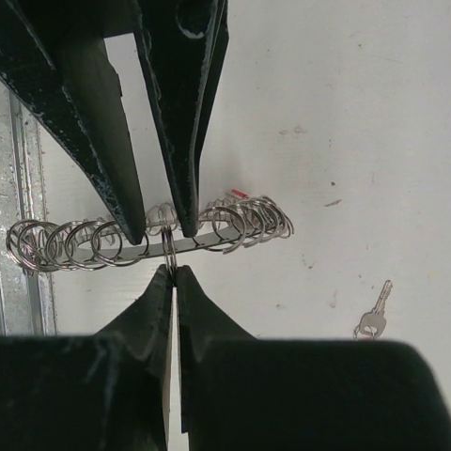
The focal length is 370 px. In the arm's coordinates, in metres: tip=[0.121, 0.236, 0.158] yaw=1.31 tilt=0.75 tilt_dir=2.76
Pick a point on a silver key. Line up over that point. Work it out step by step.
Silver key: at (372, 324)
Spot straight below the gripper: (155, 225)
Offset right in the image: about 0.194 m
Offset up in the image: about -0.092 m
Image right, in the arm's axes = (cos(yaw), sin(yaw)) = (cos(1.31), sin(1.31)) = (0.258, 0.966)
Image up, in the arm's axes = (-sin(yaw), cos(yaw)) = (-0.966, 0.258)
Move = offset right * image right + offset up * image up = 0.194 * (0.258, 0.966) + (-0.092) * (-0.966, 0.258) = (0.139, 0.164) m
New position = tip + move = (0.121, 0.236) + (0.139, 0.164) = (0.260, 0.400) m
Distance to move = sqrt(0.139^2 + 0.164^2) = 0.215 m
Lined up before moving (within 0.02 m)? 0.215 >= 0.02, so no
